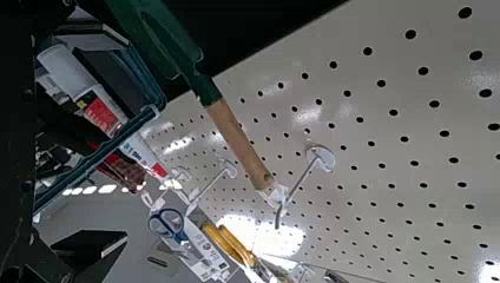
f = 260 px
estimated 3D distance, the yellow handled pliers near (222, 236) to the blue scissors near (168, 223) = 0.183 m
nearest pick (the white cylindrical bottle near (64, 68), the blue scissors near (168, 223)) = The white cylindrical bottle
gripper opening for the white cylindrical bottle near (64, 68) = 0.032 m
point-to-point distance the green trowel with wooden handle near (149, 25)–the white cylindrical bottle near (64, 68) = 0.160 m
